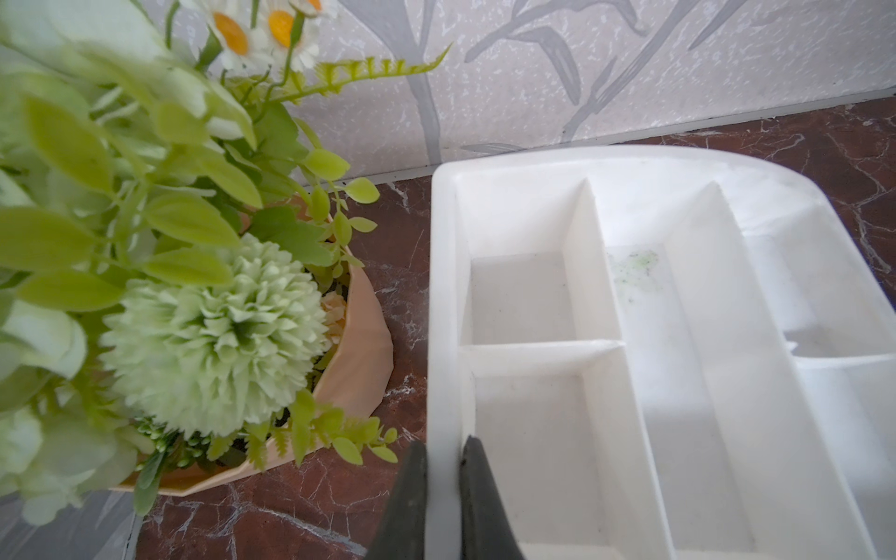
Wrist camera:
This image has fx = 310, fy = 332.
Sideways adjustment for the white organiser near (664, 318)? Answer in centimetres. No need to be exact.
Close to 10 cm right.
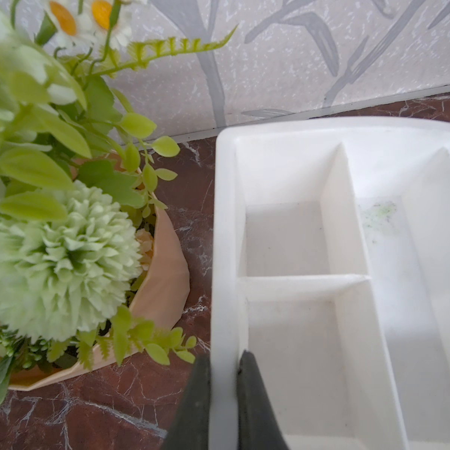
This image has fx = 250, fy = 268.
Sideways adjustment for the white organiser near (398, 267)? Answer in centimetres. No need to be exact.
Close to 10 cm right.
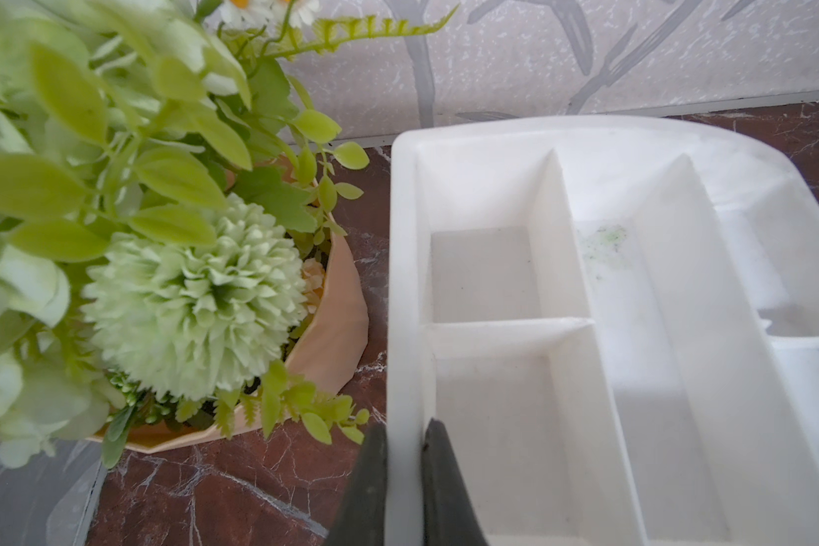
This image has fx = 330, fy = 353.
Sideways adjustment for the white organiser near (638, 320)? Answer in centimetres. No need to be exact.
Close to 10 cm right.
